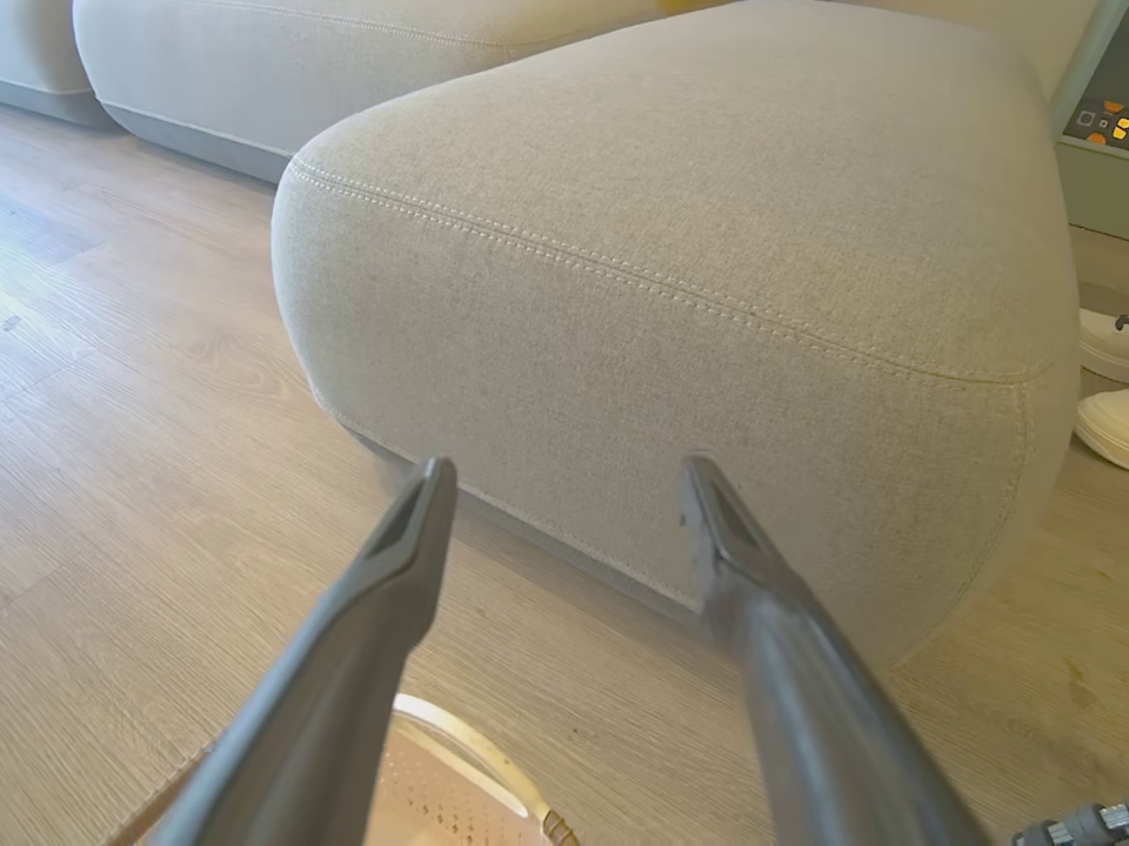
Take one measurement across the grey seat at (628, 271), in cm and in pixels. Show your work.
Real size ≈ 51.4 cm
Opposite edges: (281, 180), (1078, 389)
Apparent size = √((1078 - 281)² + (389 - 180)²) = 824 px
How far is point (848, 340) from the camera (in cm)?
28.0
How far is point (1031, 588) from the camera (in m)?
0.579
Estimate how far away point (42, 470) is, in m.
0.603
